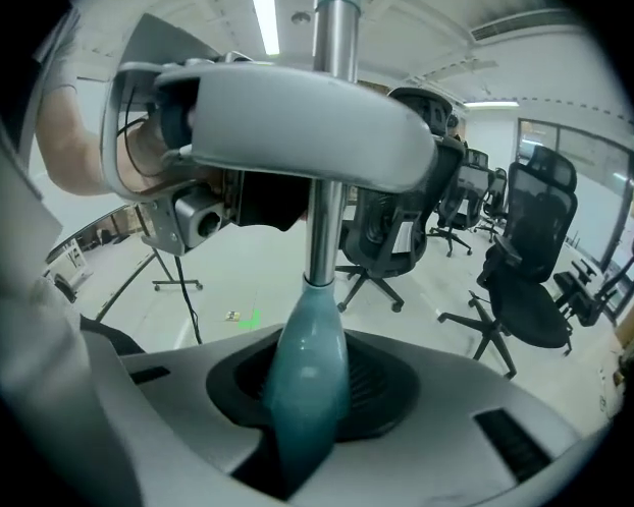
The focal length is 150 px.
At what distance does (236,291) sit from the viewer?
45.06 inches

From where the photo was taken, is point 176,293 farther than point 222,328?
Yes

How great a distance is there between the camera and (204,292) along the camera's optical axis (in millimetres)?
1112

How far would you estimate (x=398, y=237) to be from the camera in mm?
660

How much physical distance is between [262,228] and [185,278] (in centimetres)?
122.1

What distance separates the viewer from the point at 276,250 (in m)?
1.647

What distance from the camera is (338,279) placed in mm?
1259

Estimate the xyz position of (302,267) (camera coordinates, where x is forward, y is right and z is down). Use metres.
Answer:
(1.404, -0.136, 0.126)

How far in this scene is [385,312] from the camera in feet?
3.168

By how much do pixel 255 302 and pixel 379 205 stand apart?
3.345 feet

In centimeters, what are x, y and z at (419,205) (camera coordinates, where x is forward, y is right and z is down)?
(65.8, 50.2, -23.5)

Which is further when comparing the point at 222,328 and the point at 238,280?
the point at 238,280

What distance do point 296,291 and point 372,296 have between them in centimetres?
57.5

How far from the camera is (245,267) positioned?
1.410m

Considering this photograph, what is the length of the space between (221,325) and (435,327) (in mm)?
1412

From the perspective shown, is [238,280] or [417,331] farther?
[238,280]

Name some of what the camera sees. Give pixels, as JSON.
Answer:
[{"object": "teal handle", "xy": [305, 369]}]

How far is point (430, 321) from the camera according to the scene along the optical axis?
860 millimetres
